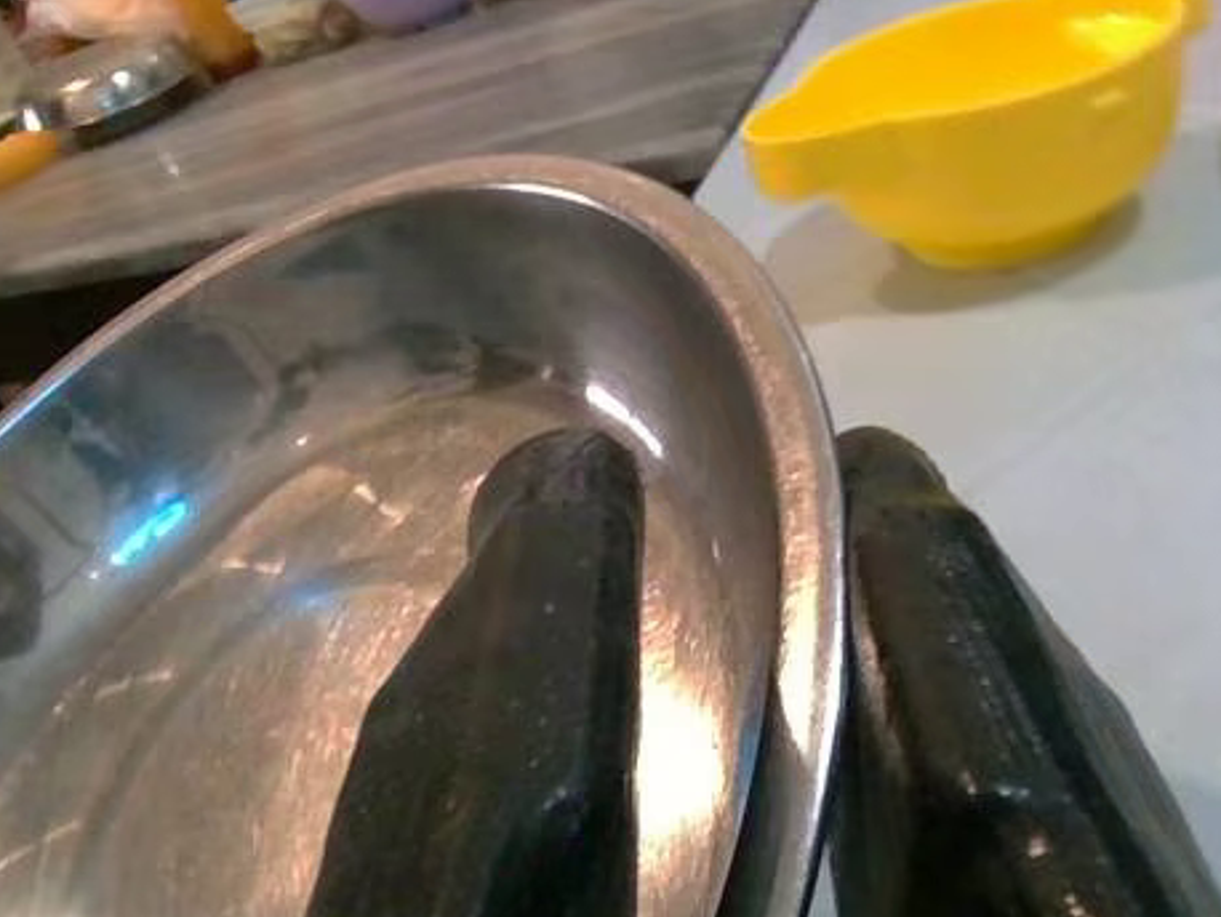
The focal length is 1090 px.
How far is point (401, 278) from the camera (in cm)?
16.5
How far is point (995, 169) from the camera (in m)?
0.26
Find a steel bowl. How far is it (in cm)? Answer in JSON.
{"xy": [115, 89], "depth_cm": 92.3}
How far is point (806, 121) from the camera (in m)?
0.31
